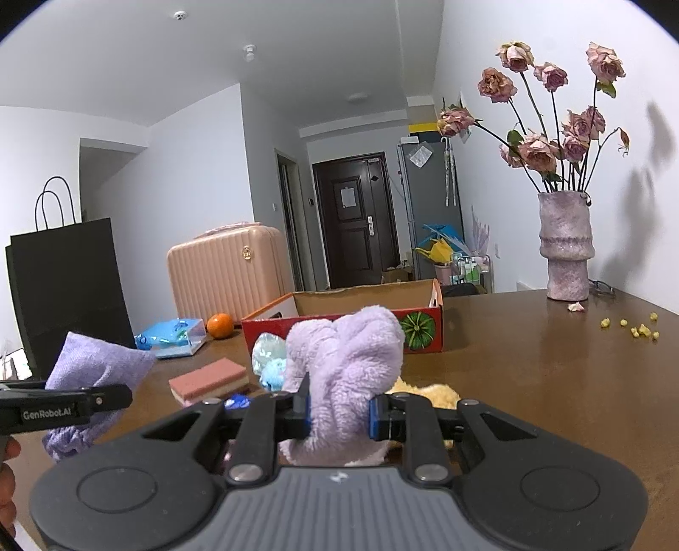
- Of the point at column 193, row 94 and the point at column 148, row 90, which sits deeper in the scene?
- The point at column 193, row 94
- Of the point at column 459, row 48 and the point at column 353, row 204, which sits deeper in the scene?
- The point at column 353, row 204
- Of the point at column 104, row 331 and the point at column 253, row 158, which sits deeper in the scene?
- The point at column 253, row 158
